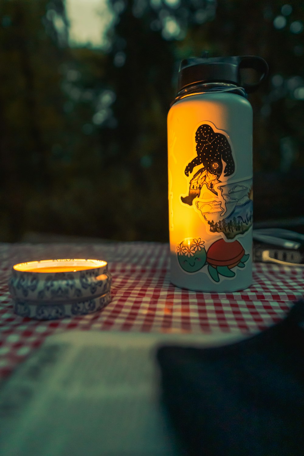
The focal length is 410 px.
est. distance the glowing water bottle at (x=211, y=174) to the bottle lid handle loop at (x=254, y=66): 15 cm
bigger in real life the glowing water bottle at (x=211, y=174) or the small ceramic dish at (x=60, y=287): the glowing water bottle
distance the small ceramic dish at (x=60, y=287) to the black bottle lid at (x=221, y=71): 27 cm
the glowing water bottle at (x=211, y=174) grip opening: 9 cm
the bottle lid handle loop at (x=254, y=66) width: 3 cm
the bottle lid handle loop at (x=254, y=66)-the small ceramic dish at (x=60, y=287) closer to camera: the small ceramic dish
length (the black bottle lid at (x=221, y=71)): 9 cm
